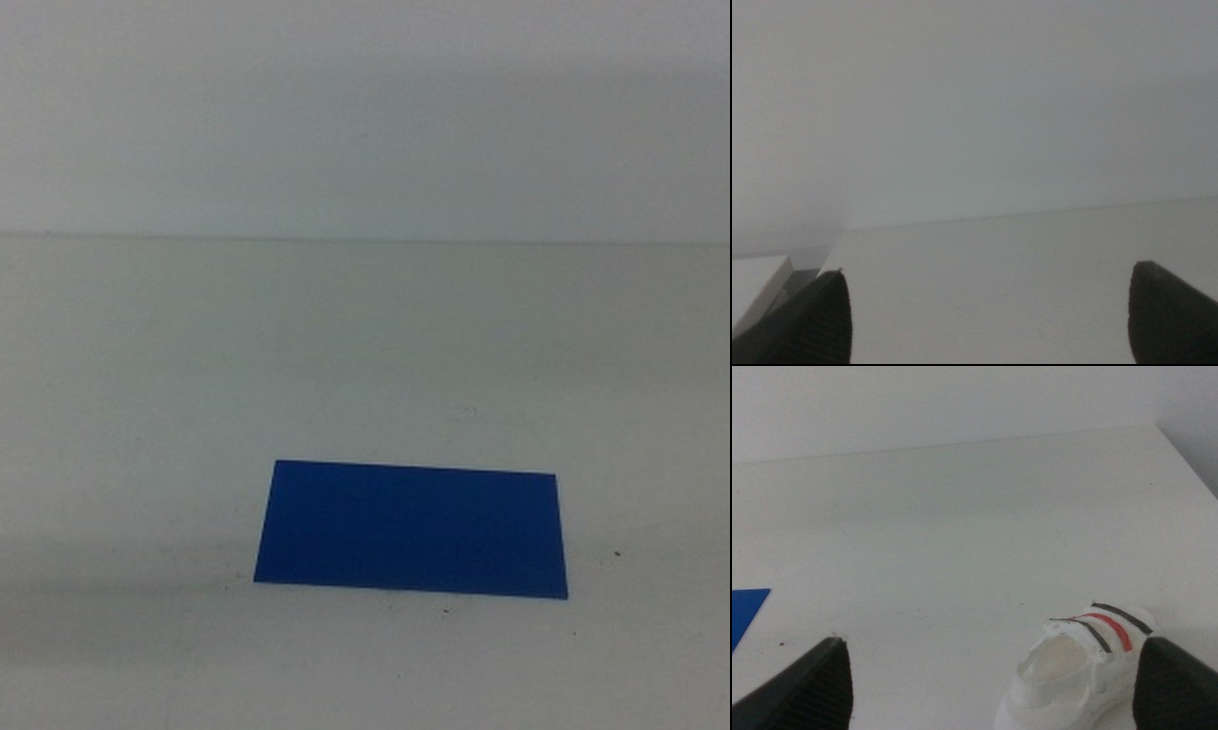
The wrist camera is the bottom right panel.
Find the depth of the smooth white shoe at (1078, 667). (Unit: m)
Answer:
Around 0.243m.
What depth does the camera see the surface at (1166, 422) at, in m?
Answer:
Around 0.609m.
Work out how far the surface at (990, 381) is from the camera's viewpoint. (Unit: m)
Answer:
Around 0.580m.
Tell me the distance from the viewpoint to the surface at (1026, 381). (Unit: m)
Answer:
Around 0.580m.
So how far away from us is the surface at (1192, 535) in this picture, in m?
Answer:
Around 0.405m.
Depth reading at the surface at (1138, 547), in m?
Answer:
Around 0.398m.
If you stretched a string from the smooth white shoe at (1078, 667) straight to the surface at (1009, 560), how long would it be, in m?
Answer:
Around 0.167m.
